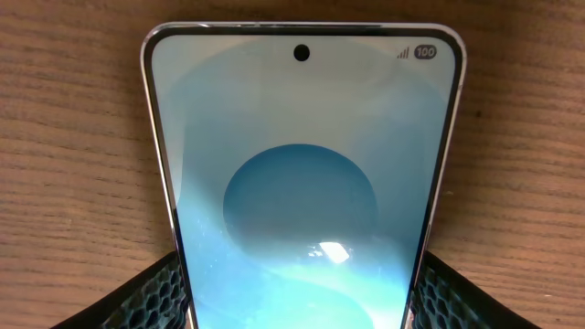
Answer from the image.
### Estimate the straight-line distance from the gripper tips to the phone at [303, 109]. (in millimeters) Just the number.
54

